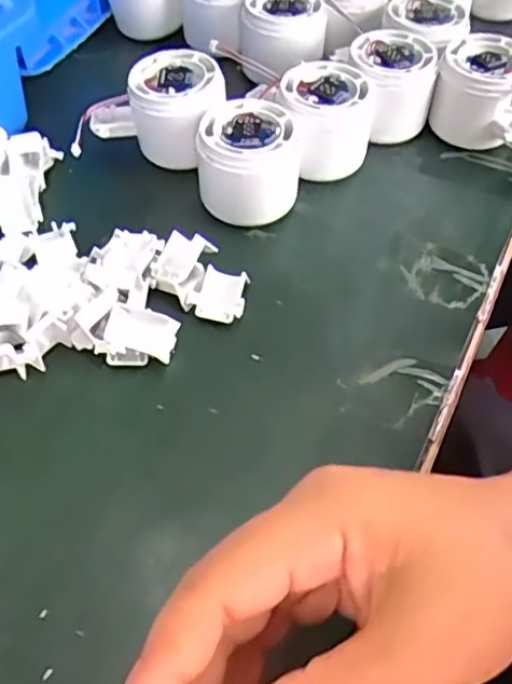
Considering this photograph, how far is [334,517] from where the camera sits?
0.612 ft

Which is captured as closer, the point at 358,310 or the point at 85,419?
the point at 85,419

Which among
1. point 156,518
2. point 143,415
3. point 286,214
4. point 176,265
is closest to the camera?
point 156,518

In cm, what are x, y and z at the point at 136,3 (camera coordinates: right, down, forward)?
(-8.8, -24.7, 49.2)

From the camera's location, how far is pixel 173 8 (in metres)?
0.50

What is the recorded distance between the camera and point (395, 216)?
41.6 cm

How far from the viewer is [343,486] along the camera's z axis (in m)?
0.19

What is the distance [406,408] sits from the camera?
0.32 m

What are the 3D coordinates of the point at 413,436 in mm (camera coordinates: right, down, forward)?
(73, 44, 313)

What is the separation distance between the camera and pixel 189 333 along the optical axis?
34.5cm

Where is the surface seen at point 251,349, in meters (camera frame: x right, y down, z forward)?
(-0.002, 0.004, 0.343)

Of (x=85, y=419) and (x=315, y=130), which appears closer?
(x=85, y=419)

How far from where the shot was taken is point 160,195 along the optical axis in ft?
1.41

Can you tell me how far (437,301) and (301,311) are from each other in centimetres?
7.3

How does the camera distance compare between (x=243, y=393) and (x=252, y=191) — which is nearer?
(x=243, y=393)

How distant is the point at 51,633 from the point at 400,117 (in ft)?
1.14

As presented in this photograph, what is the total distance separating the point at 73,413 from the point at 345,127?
0.745 feet

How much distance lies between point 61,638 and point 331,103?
307 millimetres

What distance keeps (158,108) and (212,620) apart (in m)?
0.30

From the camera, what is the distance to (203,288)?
35.5 centimetres

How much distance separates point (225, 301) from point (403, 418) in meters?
0.11

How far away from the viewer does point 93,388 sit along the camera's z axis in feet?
1.07

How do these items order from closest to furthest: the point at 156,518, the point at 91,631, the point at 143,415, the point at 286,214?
the point at 91,631 → the point at 156,518 → the point at 143,415 → the point at 286,214
